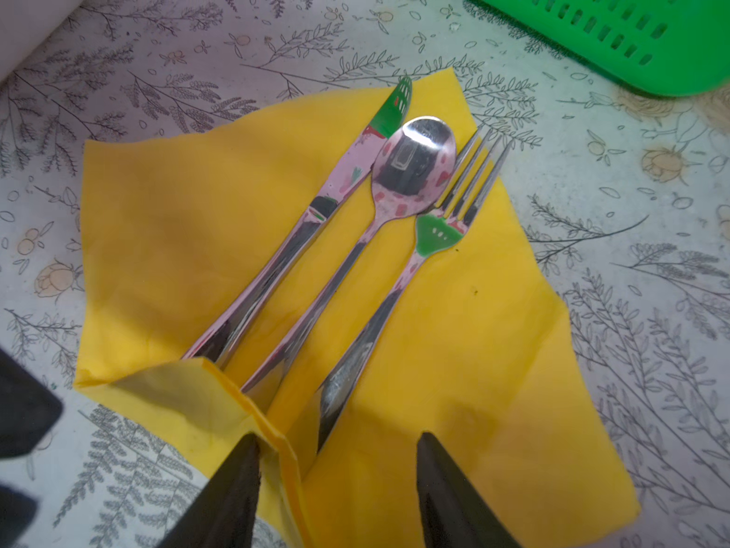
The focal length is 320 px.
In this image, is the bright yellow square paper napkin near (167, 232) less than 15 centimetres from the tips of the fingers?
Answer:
yes
